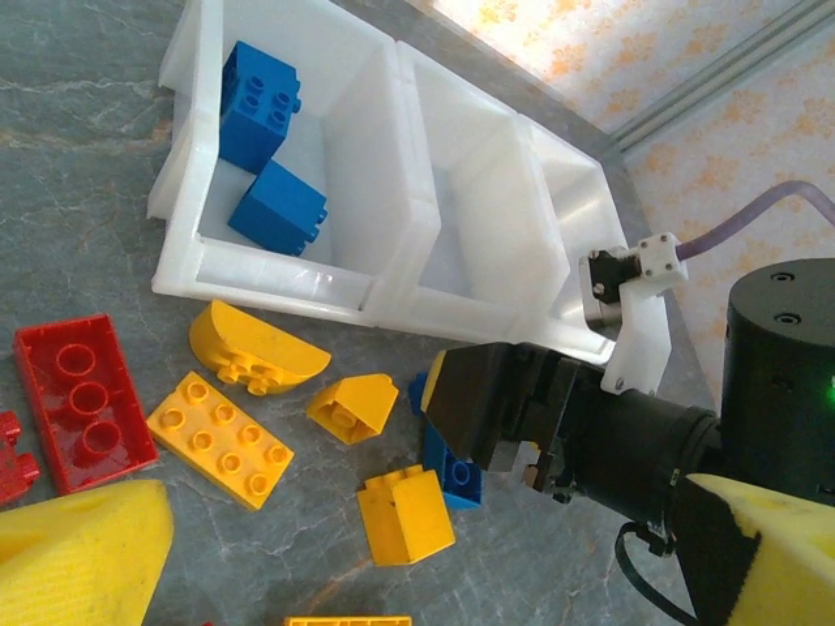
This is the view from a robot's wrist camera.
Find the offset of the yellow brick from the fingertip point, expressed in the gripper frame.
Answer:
left by 0.6 centimetres / down by 12.7 centimetres / forward by 11.5 centimetres
